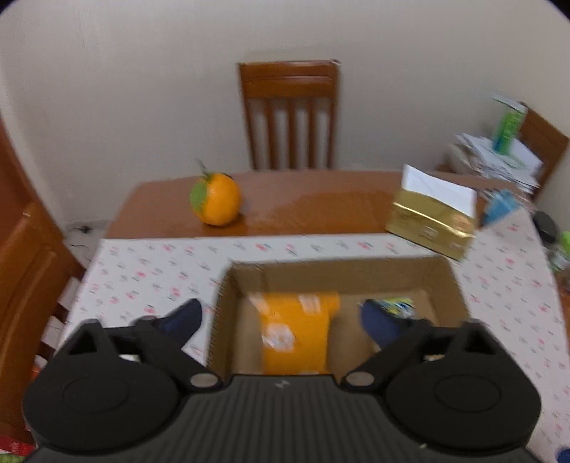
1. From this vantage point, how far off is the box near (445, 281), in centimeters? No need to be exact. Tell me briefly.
26 centimetres, roughly.
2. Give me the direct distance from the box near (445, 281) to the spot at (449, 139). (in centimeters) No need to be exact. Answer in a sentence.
They're about 116 centimetres apart.
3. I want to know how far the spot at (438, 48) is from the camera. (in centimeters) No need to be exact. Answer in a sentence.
I'd estimate 74 centimetres.
